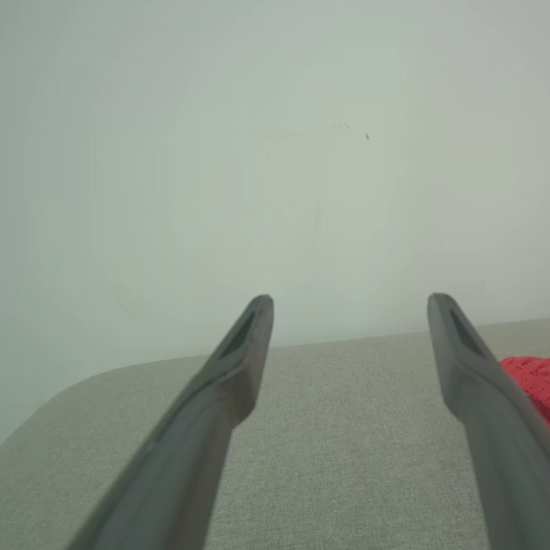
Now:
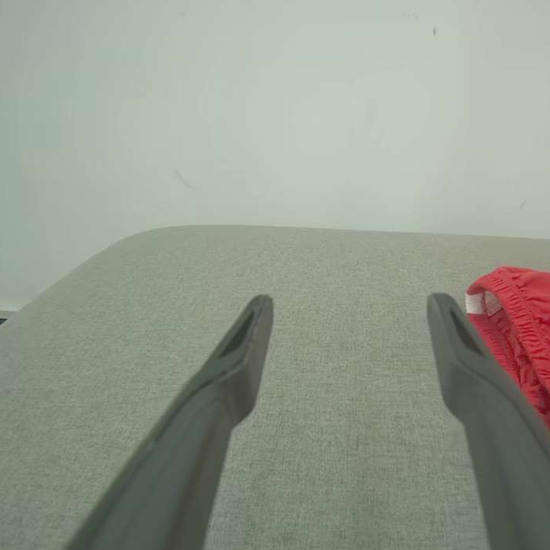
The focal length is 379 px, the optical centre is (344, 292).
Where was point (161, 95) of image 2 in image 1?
[92, 228]
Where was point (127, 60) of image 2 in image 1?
[52, 198]
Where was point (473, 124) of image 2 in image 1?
[416, 216]
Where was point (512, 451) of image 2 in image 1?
on the gripper
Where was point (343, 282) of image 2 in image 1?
[304, 438]
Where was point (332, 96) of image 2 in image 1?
[272, 208]
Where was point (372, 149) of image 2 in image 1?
[321, 254]
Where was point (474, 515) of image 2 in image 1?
out of view
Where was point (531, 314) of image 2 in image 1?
hidden
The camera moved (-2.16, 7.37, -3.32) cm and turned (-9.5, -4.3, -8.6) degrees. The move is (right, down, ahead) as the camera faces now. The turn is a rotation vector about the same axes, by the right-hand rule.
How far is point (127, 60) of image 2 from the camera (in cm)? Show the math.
Same point in image 1: (52, 198)
Lens distortion: too large to triangulate
Depth ≈ 58.3 cm
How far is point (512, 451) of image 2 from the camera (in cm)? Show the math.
Same point in image 1: it moves with the camera, so can't triangulate
Depth ≈ 6.8 cm
